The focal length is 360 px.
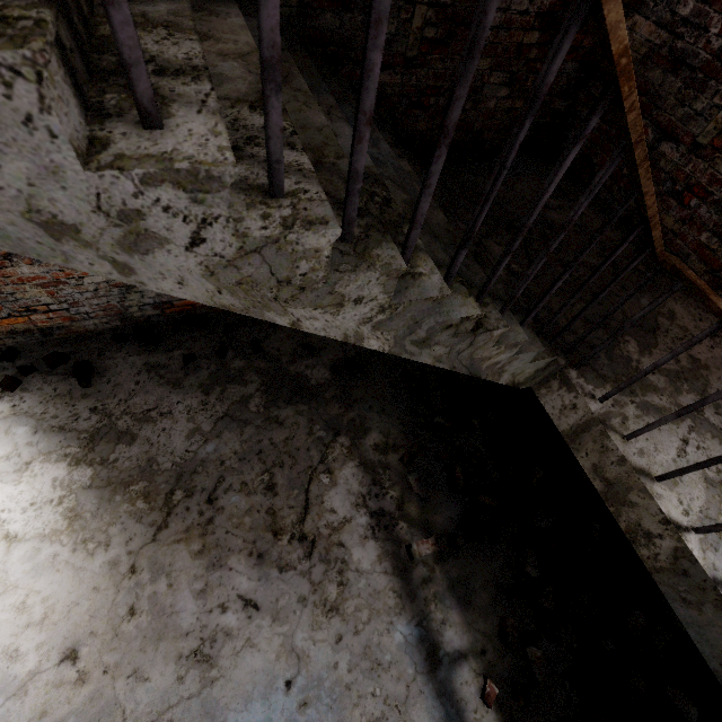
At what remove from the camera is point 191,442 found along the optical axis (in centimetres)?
343

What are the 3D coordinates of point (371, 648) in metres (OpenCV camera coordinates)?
(0.08, 2.23, 2.80)

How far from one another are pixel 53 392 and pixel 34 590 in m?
1.71

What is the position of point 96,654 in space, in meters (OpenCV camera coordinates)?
(-1.87, 2.08, 2.55)

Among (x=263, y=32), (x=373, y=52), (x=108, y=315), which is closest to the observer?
(x=263, y=32)

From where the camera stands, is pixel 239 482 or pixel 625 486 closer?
pixel 625 486

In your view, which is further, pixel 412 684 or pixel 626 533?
pixel 412 684

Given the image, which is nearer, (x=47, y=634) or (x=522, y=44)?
(x=47, y=634)

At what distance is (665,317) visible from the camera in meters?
2.67

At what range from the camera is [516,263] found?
2.74 meters

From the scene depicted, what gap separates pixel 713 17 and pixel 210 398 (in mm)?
4945

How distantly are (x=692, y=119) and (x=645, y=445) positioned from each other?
249cm

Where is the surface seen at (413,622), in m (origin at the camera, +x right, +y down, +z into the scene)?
(0.43, 2.12, 2.94)

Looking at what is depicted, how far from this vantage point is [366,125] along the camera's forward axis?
0.73 meters

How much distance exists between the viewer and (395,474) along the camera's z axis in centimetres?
356

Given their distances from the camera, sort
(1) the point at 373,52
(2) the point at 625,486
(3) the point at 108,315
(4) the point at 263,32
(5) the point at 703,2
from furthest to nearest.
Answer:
1. (3) the point at 108,315
2. (5) the point at 703,2
3. (2) the point at 625,486
4. (1) the point at 373,52
5. (4) the point at 263,32

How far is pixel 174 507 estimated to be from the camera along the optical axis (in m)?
3.12

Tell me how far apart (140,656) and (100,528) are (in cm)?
99

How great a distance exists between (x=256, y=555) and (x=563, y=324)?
9.80ft

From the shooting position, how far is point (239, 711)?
2.51 meters

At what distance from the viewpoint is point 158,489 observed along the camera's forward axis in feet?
10.4

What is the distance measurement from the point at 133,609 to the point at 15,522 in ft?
3.99

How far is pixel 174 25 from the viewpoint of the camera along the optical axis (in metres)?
0.86
